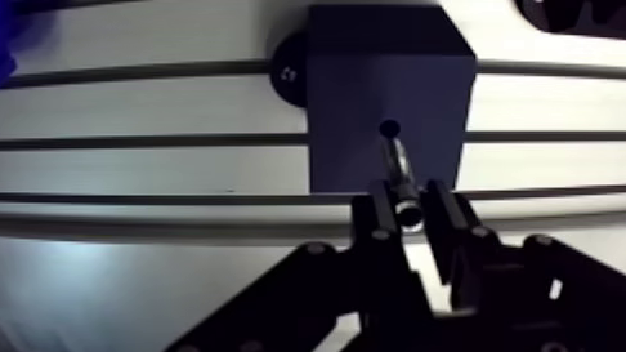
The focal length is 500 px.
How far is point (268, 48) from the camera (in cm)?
27.6
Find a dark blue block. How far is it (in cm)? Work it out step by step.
Pixel: (390, 65)
Endpoints: (308, 98), (469, 98)
Size in the image = 469 - 308 = 161 px
Real size ≈ 7.2 cm
Depth = focal length · real size / size in the image = 500 · 7.2 / 161 = 22.4 cm
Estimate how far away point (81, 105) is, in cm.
29.3
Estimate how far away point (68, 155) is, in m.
0.315
